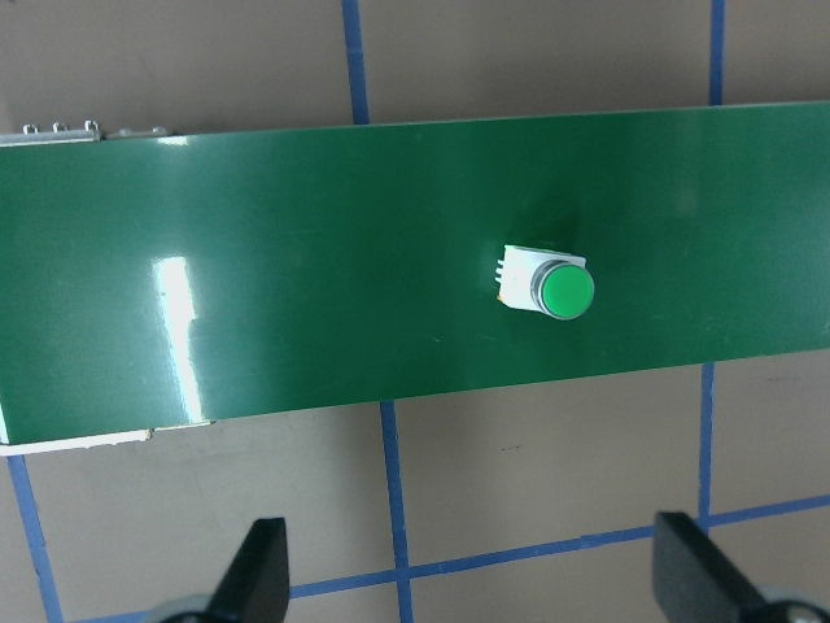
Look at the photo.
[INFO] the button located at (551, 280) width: 1.1 inches
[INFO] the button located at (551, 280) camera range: 11.8 inches
